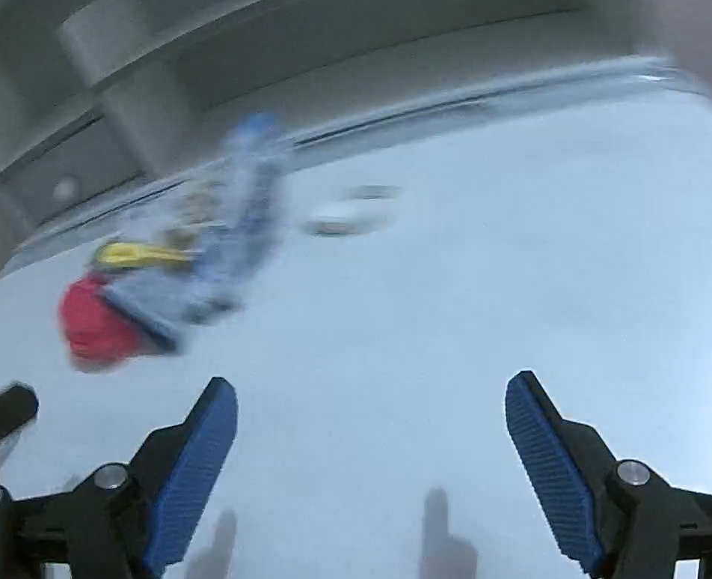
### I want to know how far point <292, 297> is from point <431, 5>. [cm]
Best guess: 36.7 centimetres.

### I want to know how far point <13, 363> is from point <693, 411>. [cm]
Best guess: 48.3 centimetres.

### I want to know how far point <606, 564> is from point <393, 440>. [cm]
Best guess: 12.8 centimetres.

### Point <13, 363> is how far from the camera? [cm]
33.1 centimetres, roughly.

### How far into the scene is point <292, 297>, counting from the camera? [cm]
Somewhere near 25.7 centimetres.

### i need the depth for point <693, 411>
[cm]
It's 13.9 centimetres away.

